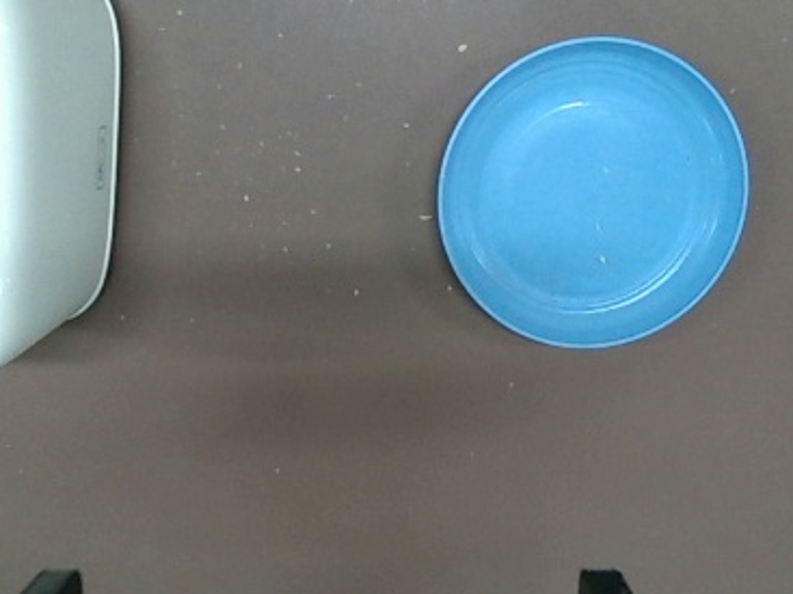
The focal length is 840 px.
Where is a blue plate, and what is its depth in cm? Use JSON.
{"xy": [593, 193], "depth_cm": 54.7}
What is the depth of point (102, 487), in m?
0.59
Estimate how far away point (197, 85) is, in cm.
53.0
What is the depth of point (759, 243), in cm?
56.3
